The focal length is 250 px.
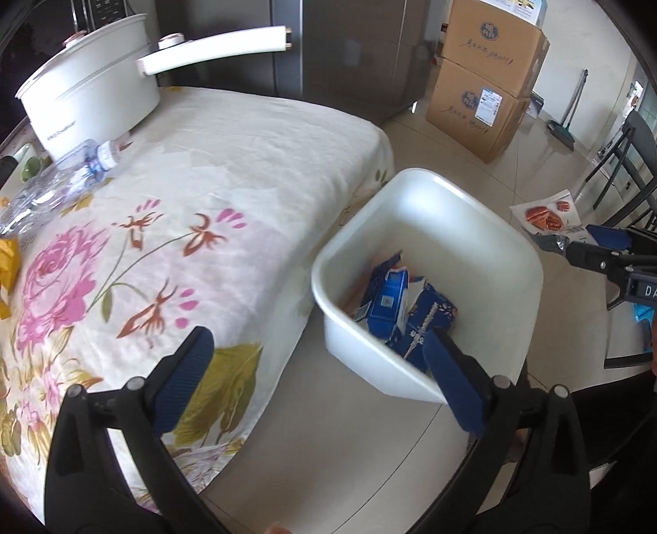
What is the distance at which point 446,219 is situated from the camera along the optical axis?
0.302 meters

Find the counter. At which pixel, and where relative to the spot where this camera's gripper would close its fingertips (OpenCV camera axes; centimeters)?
[230,173], offset (-7.4, -10.7, 6.7)

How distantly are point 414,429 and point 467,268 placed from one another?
0.966 feet

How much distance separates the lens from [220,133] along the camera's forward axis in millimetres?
235

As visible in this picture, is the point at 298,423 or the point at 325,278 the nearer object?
the point at 325,278

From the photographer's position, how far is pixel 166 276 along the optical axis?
14.5 cm

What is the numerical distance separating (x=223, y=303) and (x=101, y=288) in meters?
0.109

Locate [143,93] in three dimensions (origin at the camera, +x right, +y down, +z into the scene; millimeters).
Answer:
(-245, -232, 233)

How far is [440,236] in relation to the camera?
32.8 centimetres

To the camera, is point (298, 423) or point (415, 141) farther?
point (415, 141)

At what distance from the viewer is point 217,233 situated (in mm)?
164

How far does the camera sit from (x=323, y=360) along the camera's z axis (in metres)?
0.411

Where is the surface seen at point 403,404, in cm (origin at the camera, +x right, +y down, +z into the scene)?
(15.1, 25.6, 37.2)

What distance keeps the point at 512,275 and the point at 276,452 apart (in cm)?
44.7

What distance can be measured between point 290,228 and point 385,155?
156mm

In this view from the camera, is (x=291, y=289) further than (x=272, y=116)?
No

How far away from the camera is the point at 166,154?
0.219 meters

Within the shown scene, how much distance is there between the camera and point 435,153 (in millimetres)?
732
